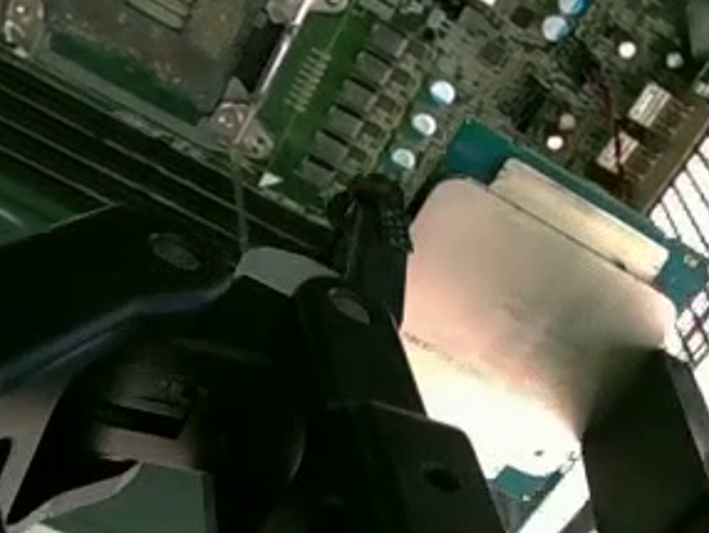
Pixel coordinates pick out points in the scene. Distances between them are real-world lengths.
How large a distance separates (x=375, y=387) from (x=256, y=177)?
0.849 ft

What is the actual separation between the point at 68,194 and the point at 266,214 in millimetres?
69

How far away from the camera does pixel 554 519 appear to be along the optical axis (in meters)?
0.241

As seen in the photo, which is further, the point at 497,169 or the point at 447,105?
the point at 447,105

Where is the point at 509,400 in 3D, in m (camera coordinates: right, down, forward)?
(0.025, 0.022, 0.156)

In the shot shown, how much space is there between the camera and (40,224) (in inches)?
14.36

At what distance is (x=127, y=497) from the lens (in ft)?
0.856

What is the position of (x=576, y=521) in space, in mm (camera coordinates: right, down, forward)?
(57, 65, 243)

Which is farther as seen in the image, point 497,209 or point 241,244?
point 241,244

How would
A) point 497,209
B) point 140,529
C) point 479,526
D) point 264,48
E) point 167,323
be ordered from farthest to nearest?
point 264,48
point 140,529
point 497,209
point 167,323
point 479,526

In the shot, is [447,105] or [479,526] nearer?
[479,526]

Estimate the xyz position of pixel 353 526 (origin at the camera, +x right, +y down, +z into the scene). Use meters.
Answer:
(0.000, 0.023, 0.084)

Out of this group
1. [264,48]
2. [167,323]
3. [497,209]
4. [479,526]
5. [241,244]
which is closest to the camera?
[479,526]

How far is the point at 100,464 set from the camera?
0.107 metres

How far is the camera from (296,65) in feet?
1.102

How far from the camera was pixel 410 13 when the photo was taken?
32.6cm

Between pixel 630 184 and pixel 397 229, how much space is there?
20.2 cm

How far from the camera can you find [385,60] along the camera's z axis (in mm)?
330

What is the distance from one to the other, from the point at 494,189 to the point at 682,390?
0.135 ft

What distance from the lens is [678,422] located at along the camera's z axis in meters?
0.137

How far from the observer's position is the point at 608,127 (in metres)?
0.330

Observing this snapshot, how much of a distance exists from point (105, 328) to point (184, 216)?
0.868ft

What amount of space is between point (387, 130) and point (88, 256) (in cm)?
24.3
